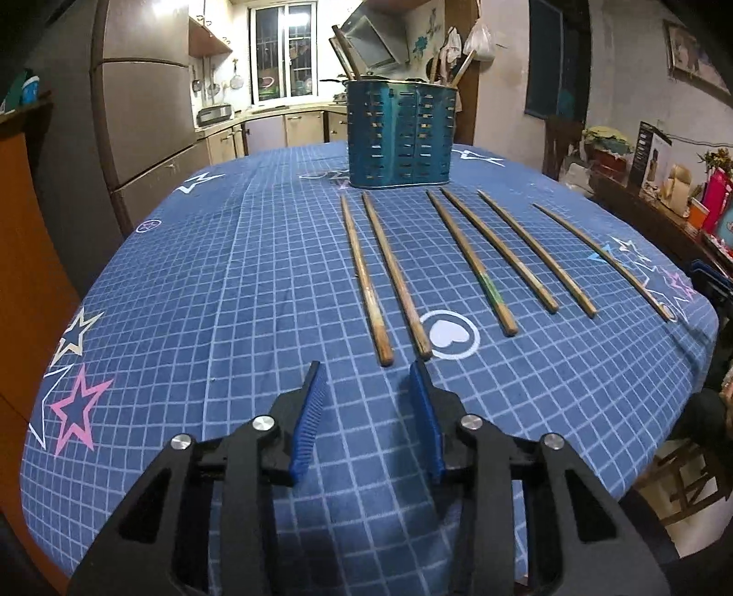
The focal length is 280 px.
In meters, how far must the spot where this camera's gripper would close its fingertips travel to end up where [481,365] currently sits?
0.058

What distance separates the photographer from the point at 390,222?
0.257 m

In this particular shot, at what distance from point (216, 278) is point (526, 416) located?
0.721 ft

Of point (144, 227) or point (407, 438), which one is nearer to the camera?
point (407, 438)

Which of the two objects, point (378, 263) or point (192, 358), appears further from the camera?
point (378, 263)

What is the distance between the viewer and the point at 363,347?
14.4 centimetres

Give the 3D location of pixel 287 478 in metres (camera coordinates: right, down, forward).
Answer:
(-0.021, 0.046, 0.061)

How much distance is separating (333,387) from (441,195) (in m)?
0.278

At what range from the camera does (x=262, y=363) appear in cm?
13.6

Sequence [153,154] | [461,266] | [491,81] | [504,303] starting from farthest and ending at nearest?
[491,81]
[153,154]
[461,266]
[504,303]

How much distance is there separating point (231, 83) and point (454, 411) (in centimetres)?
353.0

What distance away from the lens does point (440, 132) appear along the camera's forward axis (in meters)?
0.305

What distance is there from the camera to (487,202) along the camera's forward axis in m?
0.306

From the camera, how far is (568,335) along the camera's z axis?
14.5 cm

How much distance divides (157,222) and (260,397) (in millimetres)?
343

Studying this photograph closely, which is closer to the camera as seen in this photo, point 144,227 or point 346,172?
point 144,227

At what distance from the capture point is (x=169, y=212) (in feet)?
1.062

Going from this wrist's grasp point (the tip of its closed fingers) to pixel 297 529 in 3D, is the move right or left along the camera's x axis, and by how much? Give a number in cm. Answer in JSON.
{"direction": "left", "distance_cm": 2.6}

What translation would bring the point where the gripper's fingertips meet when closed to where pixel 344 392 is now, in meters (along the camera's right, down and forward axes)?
(-0.011, 0.006, -0.006)

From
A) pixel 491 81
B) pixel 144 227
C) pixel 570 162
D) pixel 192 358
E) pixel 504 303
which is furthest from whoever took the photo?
pixel 570 162

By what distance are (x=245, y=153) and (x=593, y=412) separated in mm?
3002

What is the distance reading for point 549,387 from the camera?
4.68 inches

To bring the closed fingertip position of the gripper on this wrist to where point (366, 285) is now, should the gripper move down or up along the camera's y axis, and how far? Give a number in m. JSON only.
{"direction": "up", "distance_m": 0.046}

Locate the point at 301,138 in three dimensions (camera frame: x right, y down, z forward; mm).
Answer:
(-678, -1664, 2449)

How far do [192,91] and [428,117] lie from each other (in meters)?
2.994

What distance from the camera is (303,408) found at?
86mm

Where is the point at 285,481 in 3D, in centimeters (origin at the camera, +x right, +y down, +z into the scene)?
(-2.2, 4.7, 6.2)
